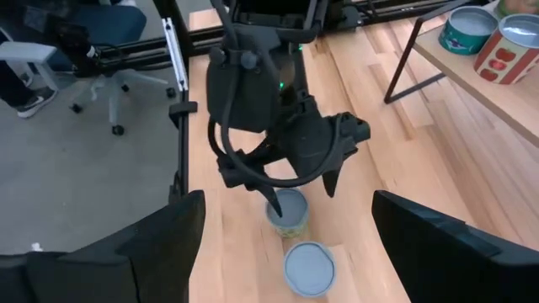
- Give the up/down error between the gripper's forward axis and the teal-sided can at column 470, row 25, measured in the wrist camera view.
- up 9.1 cm
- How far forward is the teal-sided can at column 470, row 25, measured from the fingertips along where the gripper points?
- 32.3 cm
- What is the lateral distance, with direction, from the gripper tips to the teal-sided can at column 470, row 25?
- right 27.4 cm
